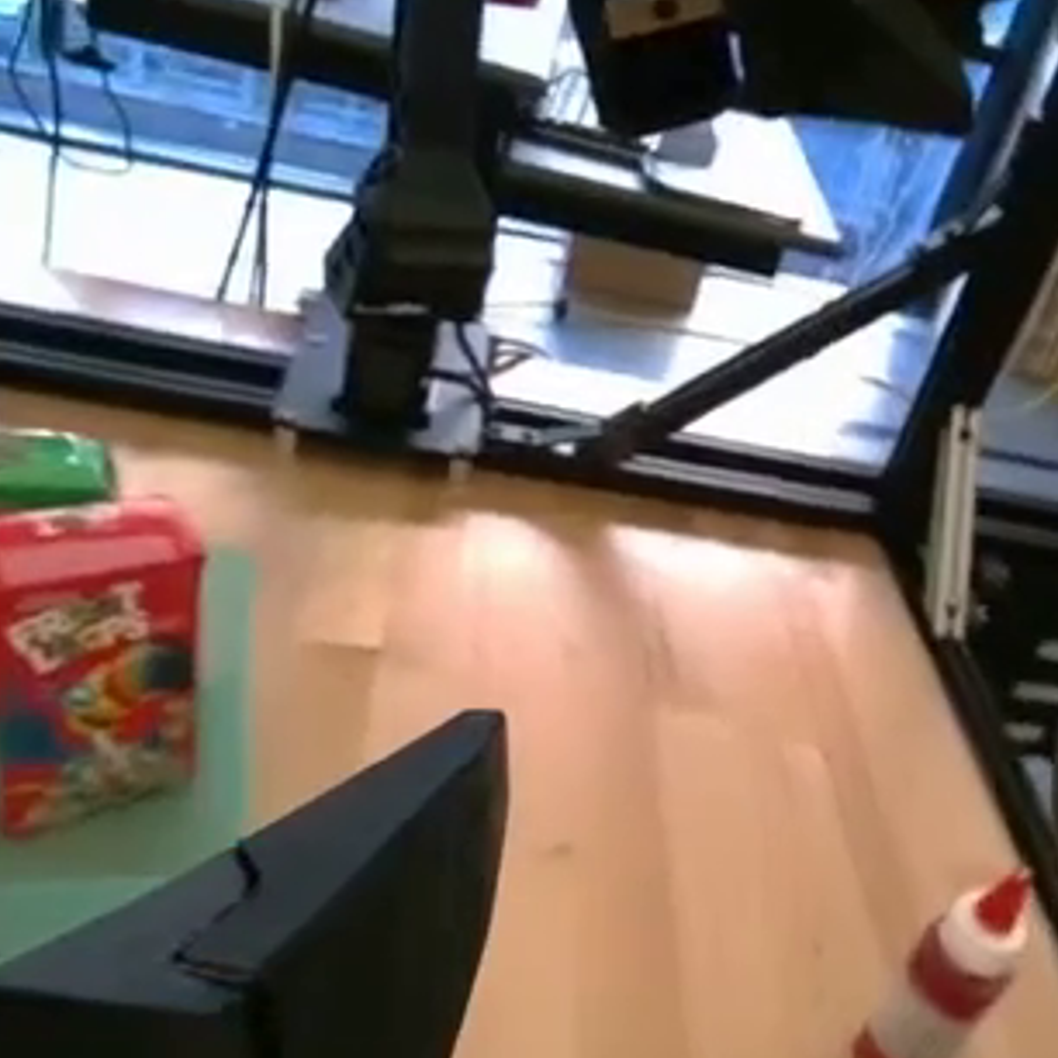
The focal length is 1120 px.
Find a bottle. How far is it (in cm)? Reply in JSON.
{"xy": [942, 987], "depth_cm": 40.3}
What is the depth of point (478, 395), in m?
0.741
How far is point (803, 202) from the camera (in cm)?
121.4
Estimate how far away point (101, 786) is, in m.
0.434
